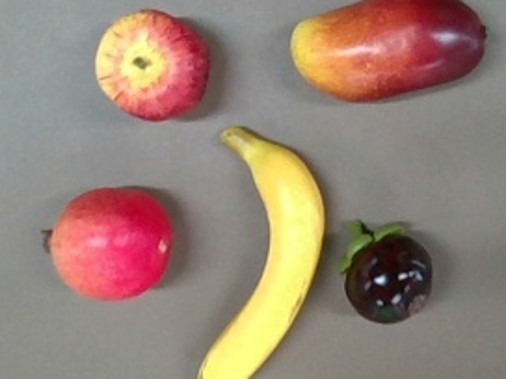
Could you tell me the width of the apple at column 153, row 58 in cm?
Roughly 6.8cm
How far off is the apple at column 153, row 58 from whoever took this picture in cm?
Roughly 44.3cm
